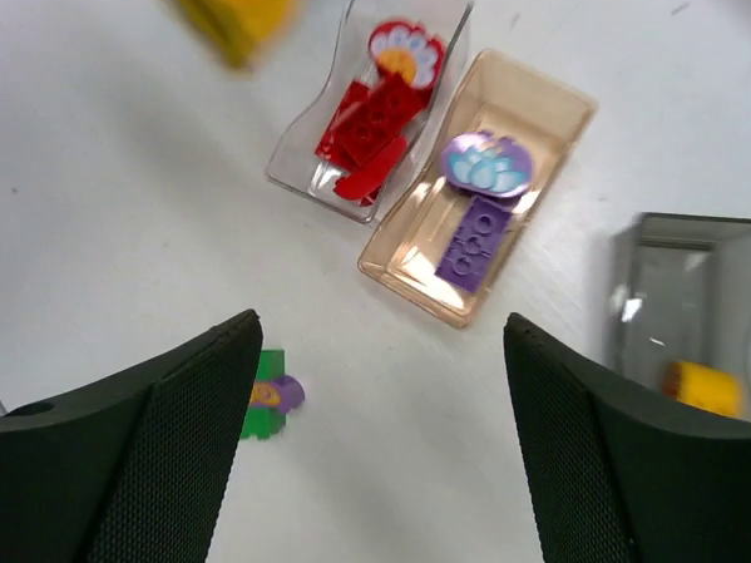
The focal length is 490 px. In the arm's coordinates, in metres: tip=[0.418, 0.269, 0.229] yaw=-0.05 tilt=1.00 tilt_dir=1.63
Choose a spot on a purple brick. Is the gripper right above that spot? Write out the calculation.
Purple brick: at (474, 242)
Where the gripper would land: (441, 321)
Offset right in the image: about 0.024 m
Offset up in the image: about 0.054 m
Image right, in the arm's axes = (cos(yaw), sin(yaw)) = (cos(-0.05), sin(-0.05)) = (0.999, -0.050)
Image up, in the arm's axes = (-sin(yaw), cos(yaw)) = (0.050, 0.999)
Move = offset right * image right + offset up * image up = 0.024 * (0.999, -0.050) + 0.054 * (0.050, 0.999) = (0.027, 0.053) m
Target = tip + move = (0.418, 0.269) + (0.027, 0.053) = (0.445, 0.322) m
Distance to move = sqrt(0.027^2 + 0.053^2) = 0.059 m
Lined up (within 0.02 m)? 0.059 >= 0.02, so no
